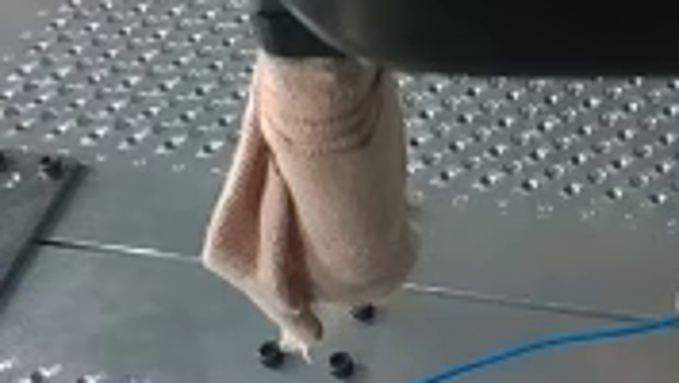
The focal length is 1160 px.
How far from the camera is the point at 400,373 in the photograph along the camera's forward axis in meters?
0.47

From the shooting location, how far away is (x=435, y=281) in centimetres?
50.7

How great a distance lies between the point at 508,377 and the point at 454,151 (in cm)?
13.5

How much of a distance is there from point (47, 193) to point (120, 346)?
102 mm

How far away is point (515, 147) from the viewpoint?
55.7 cm

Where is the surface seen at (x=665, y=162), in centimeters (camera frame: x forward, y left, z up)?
(53.5, -15.3, 1.4)

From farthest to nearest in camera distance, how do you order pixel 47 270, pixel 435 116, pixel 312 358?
pixel 435 116, pixel 47 270, pixel 312 358

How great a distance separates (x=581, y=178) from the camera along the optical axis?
53.6 centimetres

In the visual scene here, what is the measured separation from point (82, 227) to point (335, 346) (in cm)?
14.3

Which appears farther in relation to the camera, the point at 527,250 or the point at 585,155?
the point at 585,155

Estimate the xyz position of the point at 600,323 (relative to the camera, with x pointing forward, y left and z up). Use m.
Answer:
(0.477, -0.108, -0.055)

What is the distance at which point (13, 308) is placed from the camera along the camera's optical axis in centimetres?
53.2

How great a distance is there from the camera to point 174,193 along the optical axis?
0.57 metres

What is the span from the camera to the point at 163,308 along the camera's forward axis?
52.0 centimetres

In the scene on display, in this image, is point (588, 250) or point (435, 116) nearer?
point (588, 250)

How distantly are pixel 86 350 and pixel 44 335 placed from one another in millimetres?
22

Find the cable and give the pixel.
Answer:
[446,373]

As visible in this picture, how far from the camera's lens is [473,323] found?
0.49 metres
